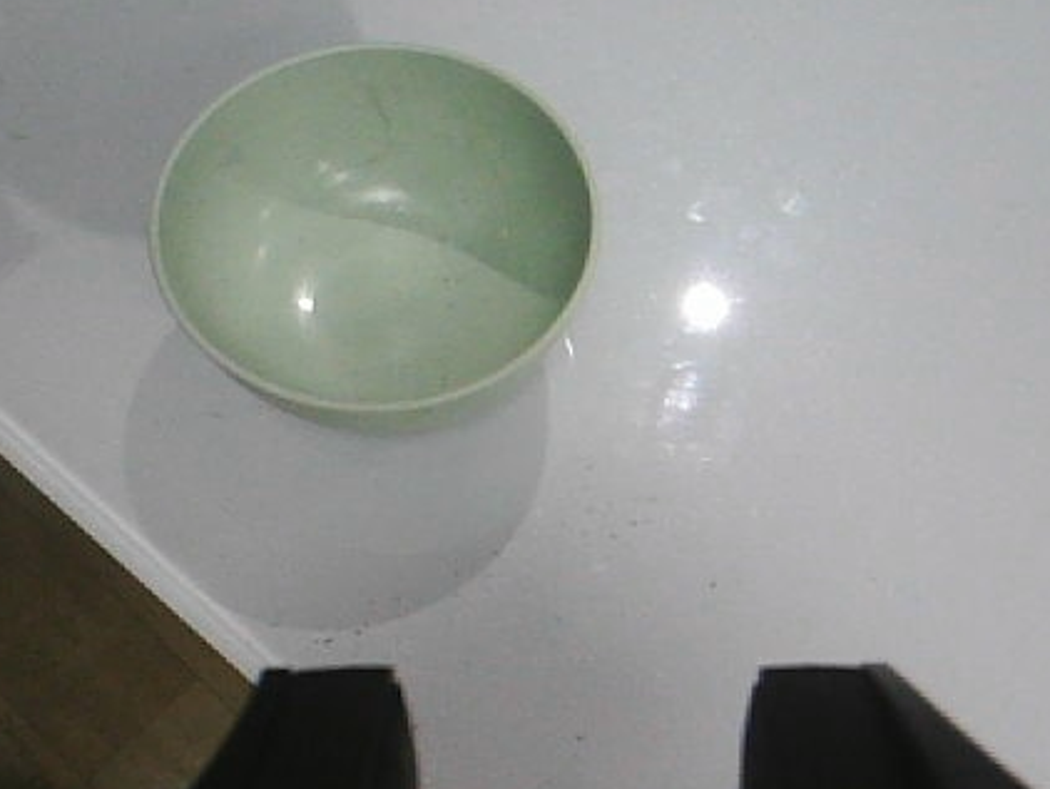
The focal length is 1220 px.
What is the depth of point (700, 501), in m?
0.400
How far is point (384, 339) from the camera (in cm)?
41.8
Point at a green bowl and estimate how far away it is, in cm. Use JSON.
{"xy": [371, 227], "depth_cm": 43.9}
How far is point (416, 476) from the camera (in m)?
0.399
